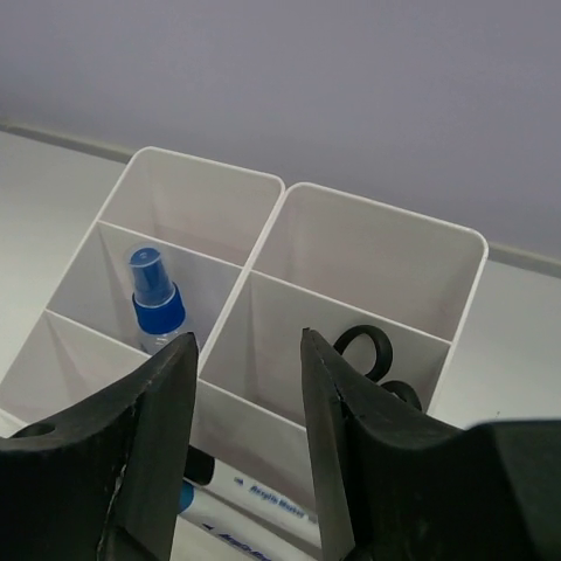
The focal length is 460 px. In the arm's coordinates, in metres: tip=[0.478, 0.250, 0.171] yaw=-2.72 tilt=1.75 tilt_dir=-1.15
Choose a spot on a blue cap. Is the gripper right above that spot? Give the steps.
Blue cap: pixel (157, 298)
Where the gripper would land: (264, 529)
Error right in the image ≈ -0.044 m
Error up in the image ≈ 0.054 m
Image right, in the arm's axes = (cos(yaw), sin(yaw)) = (cos(-2.72), sin(-2.72)) = (-0.912, -0.409)
Image up, in the arm's axes = (-sin(yaw), cos(yaw)) = (0.409, -0.912)
Move = error right × image right + error up × image up = -0.044 × (-0.912, -0.409) + 0.054 × (0.409, -0.912) = (0.062, -0.031) m
Goal = tip + move = (0.478, 0.250) + (0.062, -0.031) = (0.540, 0.219) m
Length of the move = √(0.062² + (-0.031)²) = 0.069 m
Lined up (within 0.02 m)? 0.069 ≥ 0.02, so no
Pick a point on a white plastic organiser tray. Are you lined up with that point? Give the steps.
White plastic organiser tray: pixel (268, 262)
Where the gripper would land: (264, 529)
Error right in the image ≈ 0.006 m
Error up in the image ≈ 0.083 m
Image right, in the arm's axes = (cos(yaw), sin(yaw)) = (cos(-2.72), sin(-2.72)) = (-0.912, -0.409)
Image up, in the arm's axes = (-sin(yaw), cos(yaw)) = (0.409, -0.912)
Move = error right × image right + error up × image up = 0.006 × (-0.912, -0.409) + 0.083 × (0.409, -0.912) = (0.028, -0.078) m
Goal = tip + move = (0.478, 0.250) + (0.028, -0.078) = (0.506, 0.172) m
Length of the move = √(0.028² + (-0.078)²) = 0.083 m
Lined up (within 0.02 m)? 0.083 ≥ 0.02, so no
